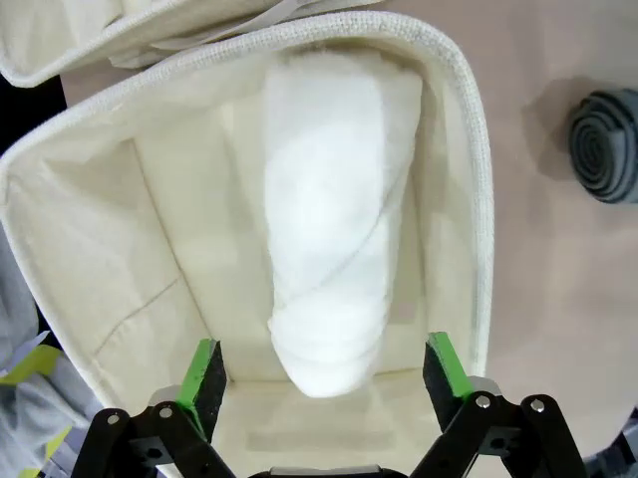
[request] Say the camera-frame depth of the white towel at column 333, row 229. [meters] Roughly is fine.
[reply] 0.18 m
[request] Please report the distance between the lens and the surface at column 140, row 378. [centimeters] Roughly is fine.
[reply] 22 cm
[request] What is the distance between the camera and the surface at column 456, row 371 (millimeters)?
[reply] 109 mm
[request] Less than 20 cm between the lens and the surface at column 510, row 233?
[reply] no
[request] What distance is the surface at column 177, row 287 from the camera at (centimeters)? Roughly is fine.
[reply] 28 cm
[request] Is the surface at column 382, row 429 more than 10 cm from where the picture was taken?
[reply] yes
